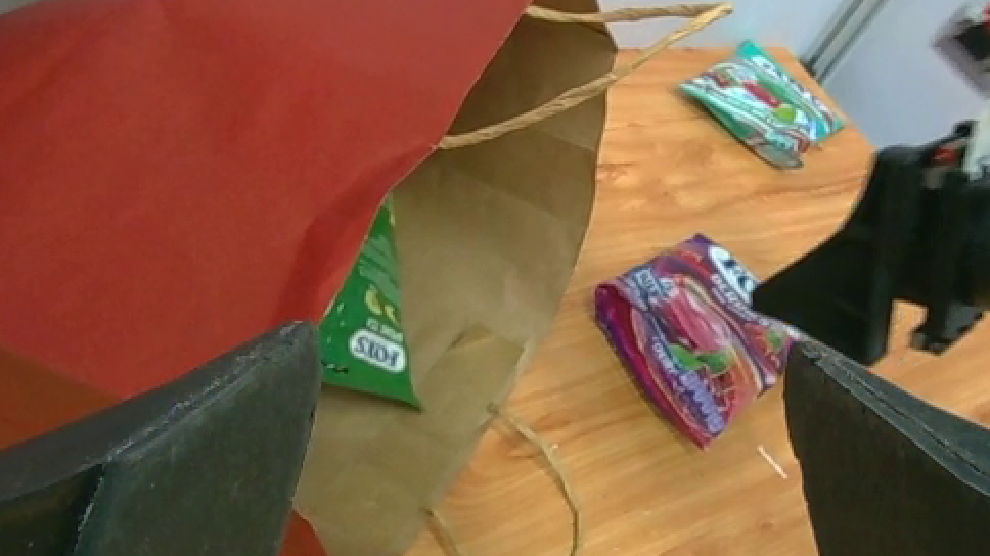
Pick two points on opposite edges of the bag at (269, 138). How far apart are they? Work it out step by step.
Physical size ≈ 30.1 cm
Edges: (43, 0), (554, 313)
Apparent size = √((554 − 43)² + (313 − 0)²) = 599 px
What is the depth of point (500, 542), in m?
0.421
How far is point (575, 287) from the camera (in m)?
0.557
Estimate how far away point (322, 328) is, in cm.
40.2
